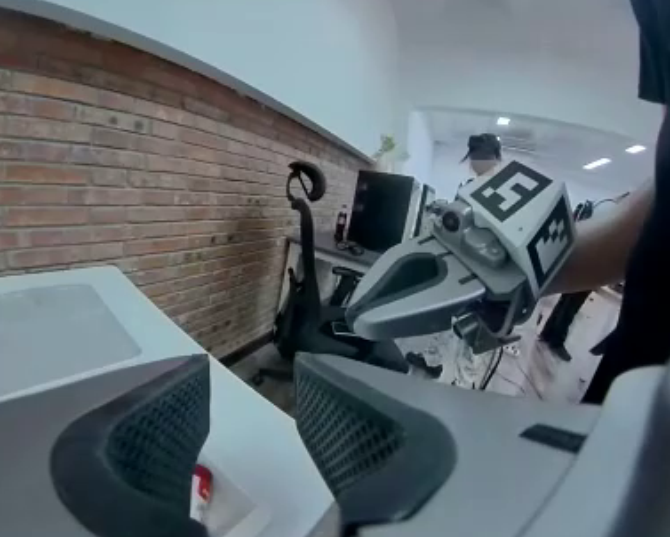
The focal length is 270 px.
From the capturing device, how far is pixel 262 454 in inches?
12.52

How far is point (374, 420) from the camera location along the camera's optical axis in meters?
0.082

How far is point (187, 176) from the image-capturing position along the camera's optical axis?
84.6cm

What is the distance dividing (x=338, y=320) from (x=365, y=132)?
1.524 meters

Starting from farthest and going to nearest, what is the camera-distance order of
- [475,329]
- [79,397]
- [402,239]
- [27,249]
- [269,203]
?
[402,239]
[269,203]
[27,249]
[475,329]
[79,397]

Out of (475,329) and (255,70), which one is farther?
(255,70)

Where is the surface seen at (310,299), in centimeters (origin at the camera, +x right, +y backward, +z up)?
(-9.4, -106.2, -12.2)

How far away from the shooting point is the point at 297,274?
1238mm

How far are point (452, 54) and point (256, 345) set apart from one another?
3.321 m

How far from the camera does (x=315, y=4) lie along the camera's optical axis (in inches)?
40.65

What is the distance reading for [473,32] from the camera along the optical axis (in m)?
2.202

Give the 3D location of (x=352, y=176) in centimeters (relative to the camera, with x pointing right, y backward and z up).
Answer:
(18.8, -242.5, 82.9)

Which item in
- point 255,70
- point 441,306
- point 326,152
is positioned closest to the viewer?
point 441,306

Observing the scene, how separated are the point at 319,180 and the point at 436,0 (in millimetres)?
2822

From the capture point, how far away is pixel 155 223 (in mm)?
783

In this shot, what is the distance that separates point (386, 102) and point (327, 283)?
1.921m

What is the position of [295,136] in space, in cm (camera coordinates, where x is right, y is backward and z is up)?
(-19.7, -142.8, 76.4)

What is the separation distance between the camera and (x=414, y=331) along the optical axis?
0.716 ft

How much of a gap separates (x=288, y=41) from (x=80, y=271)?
49.47 inches

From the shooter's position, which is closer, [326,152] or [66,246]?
[66,246]

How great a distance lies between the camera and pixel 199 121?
2.662 ft

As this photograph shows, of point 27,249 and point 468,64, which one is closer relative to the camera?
point 27,249

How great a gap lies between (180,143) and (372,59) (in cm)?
191.5
